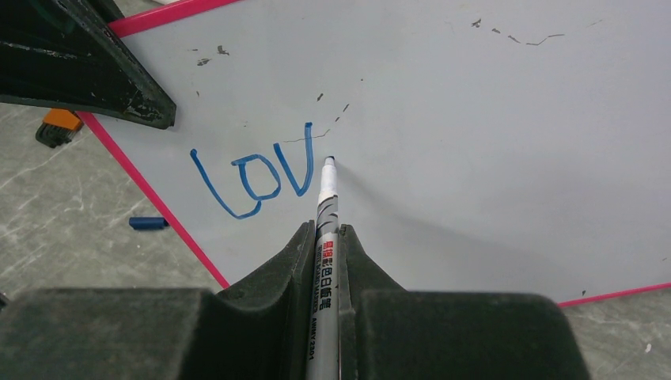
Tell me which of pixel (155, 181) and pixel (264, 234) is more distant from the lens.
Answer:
Pixel (264, 234)
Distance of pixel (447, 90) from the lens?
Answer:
Approximately 16.9 cm
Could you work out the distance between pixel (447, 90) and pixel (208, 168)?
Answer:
Approximately 13.2 cm
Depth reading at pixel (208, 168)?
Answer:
Approximately 18.8 cm
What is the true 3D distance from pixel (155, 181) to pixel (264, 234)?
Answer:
Approximately 7.2 cm
